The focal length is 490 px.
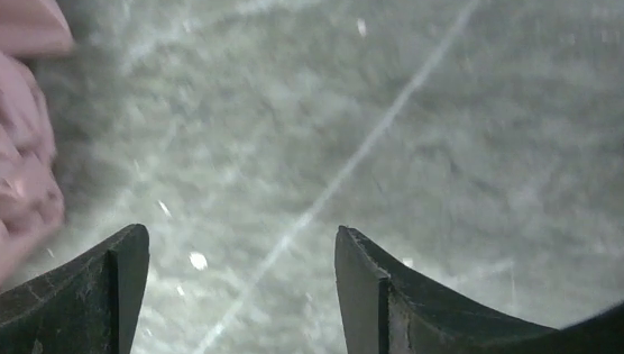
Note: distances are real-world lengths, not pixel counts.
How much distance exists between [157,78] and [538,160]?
0.576ft

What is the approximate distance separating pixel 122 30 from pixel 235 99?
63mm

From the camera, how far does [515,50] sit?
22.1cm

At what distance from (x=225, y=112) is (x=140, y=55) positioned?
0.159ft

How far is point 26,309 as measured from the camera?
0.078m

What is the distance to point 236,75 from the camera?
0.223 metres

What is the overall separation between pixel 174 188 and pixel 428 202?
4.64 inches

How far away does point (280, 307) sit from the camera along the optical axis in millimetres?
232

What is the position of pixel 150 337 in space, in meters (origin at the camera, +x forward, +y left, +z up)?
(0.234, 0.080, -0.080)

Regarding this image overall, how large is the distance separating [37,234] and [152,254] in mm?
53

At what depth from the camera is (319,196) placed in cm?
22.7

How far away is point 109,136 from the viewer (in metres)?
0.225

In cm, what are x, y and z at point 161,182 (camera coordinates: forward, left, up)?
(22.7, 7.3, -0.3)

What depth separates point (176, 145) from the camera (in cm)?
22.6

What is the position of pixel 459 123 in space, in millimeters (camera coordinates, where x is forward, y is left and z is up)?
(224, -64, 24)

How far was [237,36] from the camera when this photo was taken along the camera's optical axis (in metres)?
0.221

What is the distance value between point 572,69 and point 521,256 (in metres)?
0.084

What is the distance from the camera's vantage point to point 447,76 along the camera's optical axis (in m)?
0.222
